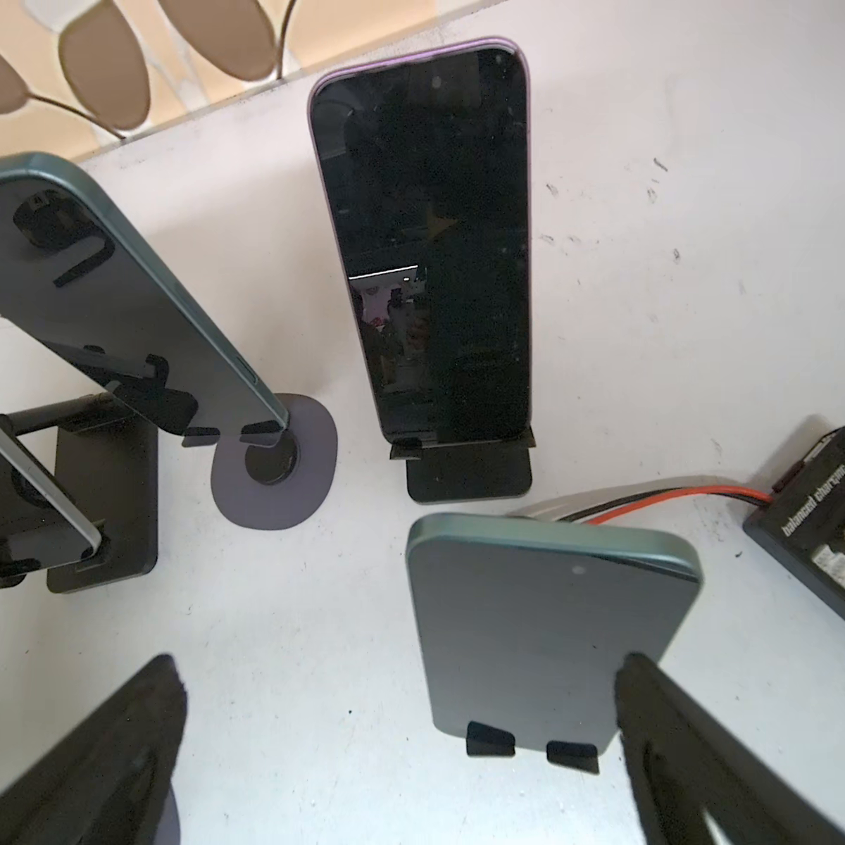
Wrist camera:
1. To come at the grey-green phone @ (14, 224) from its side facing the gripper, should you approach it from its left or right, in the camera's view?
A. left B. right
B
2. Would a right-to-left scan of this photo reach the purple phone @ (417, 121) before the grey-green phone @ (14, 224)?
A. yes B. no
A
